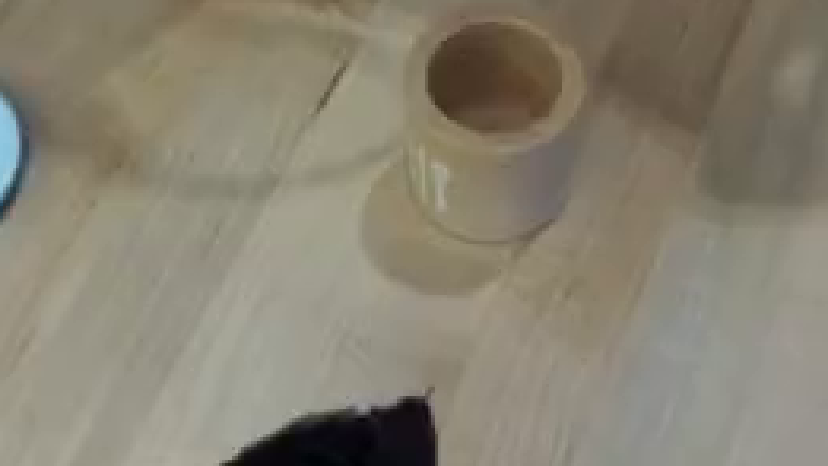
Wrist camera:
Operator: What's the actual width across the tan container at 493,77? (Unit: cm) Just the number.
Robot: 5.1
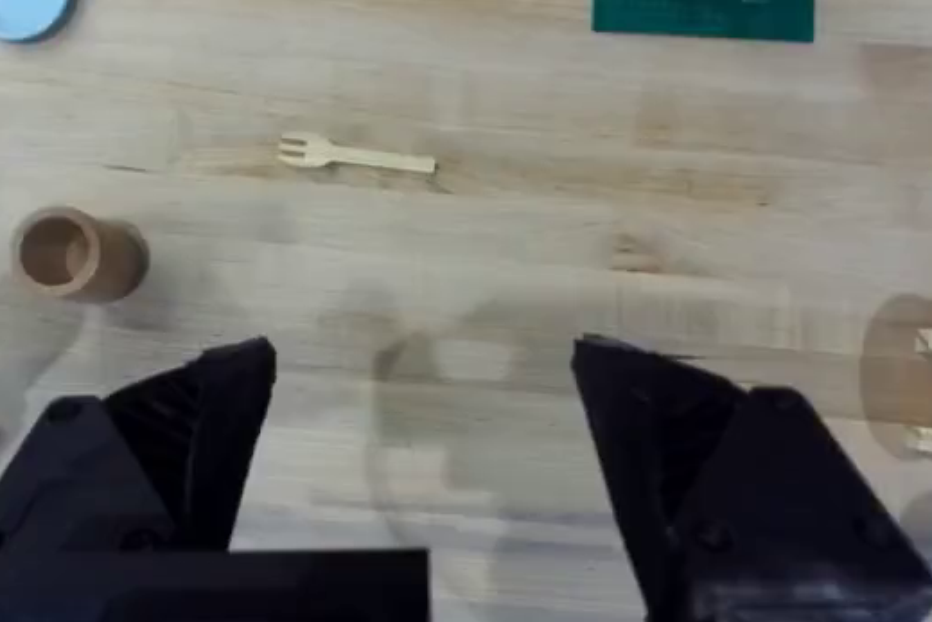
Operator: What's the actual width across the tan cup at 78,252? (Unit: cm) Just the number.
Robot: 5.4
